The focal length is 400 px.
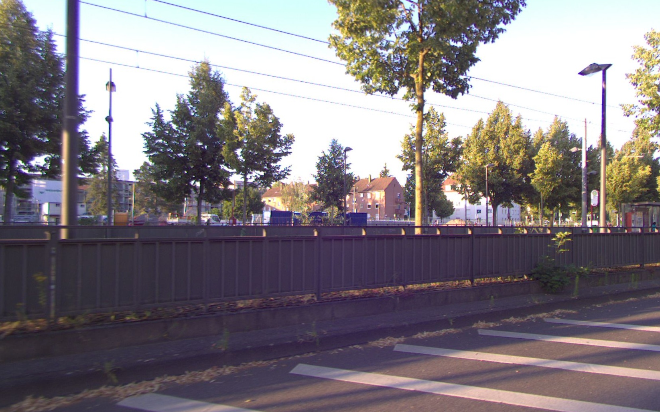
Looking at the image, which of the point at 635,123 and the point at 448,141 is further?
the point at 448,141

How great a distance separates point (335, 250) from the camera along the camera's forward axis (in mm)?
5370

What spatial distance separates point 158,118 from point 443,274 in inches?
915

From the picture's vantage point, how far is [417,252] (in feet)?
19.8

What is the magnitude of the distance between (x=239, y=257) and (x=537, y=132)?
49.2 m

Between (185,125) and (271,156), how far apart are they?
12875mm

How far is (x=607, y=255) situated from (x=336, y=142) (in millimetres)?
25389

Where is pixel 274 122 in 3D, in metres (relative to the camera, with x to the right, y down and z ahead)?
(-2.24, -3.24, 16.18)

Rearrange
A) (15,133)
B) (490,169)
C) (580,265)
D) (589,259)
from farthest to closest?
(490,169) > (15,133) > (589,259) > (580,265)

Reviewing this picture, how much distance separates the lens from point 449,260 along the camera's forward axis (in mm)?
6343

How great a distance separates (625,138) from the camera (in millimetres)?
54726

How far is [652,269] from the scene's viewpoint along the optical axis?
9.13 m

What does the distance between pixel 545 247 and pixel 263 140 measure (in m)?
11.9

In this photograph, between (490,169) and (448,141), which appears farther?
(490,169)

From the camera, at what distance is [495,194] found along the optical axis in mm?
41615

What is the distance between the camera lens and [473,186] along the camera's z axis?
129ft

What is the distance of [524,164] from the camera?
136ft

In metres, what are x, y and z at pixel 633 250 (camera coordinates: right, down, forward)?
(7.26, 1.02, 9.09)

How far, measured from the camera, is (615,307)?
6.49m

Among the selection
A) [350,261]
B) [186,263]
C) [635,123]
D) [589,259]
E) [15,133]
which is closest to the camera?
[186,263]

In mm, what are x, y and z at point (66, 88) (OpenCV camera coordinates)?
(-2658, -1140, 4138)

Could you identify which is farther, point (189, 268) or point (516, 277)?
point (516, 277)

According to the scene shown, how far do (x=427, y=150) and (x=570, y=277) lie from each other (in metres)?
14.1
